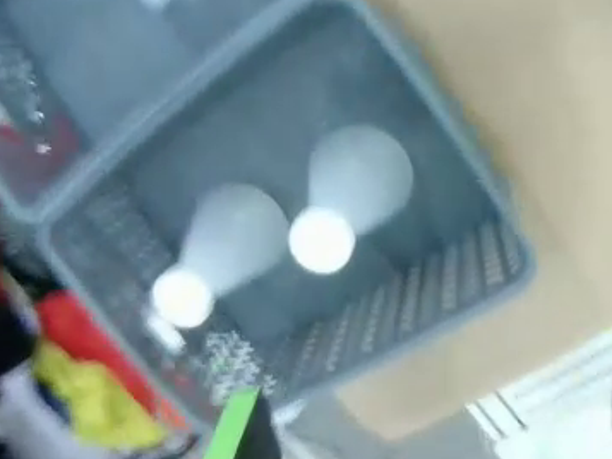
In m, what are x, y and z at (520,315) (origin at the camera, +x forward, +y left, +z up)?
(0.519, -0.186, -0.077)

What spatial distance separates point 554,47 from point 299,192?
0.777 ft

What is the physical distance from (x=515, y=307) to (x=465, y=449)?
131.9 cm

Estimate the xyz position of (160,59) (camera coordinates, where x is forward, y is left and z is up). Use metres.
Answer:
(0.506, 0.126, 0.143)

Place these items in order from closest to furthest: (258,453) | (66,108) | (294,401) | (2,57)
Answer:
(258,453) < (294,401) < (2,57) < (66,108)

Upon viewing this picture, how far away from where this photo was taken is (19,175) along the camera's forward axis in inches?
18.42

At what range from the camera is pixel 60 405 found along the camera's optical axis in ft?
5.49

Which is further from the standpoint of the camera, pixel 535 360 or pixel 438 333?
pixel 535 360

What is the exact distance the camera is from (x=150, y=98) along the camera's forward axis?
523mm

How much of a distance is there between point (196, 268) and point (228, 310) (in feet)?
0.53

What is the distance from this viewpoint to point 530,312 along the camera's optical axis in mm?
514

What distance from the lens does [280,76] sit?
1.591 feet

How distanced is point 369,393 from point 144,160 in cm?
30.5

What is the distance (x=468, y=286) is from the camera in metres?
0.41

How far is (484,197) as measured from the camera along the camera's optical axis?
0.48m

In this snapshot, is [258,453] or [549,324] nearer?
[258,453]

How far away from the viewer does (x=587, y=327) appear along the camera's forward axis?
506mm

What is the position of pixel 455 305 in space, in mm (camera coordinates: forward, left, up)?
(405, -99, -51)

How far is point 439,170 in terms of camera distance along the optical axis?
47.9 cm

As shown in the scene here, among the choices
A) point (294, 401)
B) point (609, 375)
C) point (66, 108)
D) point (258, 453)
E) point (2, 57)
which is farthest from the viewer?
point (609, 375)

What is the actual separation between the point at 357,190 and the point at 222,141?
15.0 centimetres

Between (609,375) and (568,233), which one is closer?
(568,233)

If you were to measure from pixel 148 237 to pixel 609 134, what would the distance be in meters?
0.40
